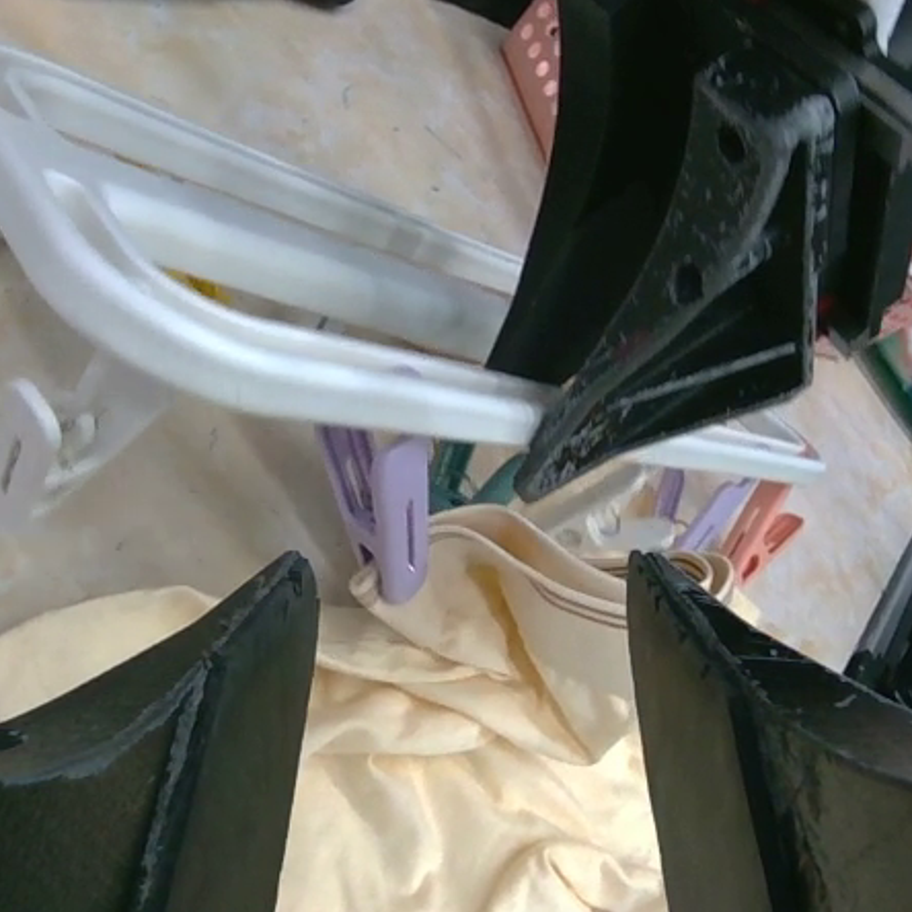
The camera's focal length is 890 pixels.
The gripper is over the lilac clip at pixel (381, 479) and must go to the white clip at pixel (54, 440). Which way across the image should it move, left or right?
left
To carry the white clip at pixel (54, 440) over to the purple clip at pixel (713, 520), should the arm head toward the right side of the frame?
yes
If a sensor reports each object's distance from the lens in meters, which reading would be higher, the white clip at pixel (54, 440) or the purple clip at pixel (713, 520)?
the purple clip
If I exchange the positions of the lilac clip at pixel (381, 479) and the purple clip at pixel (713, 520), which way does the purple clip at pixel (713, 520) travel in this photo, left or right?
left
